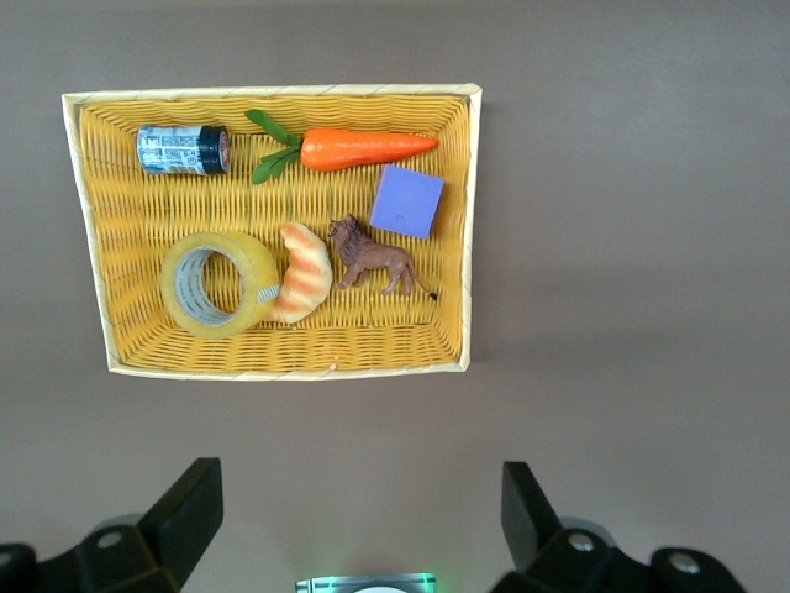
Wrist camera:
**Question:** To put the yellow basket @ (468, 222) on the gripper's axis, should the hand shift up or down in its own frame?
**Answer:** Up.

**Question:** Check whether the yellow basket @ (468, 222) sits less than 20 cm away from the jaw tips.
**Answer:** No.

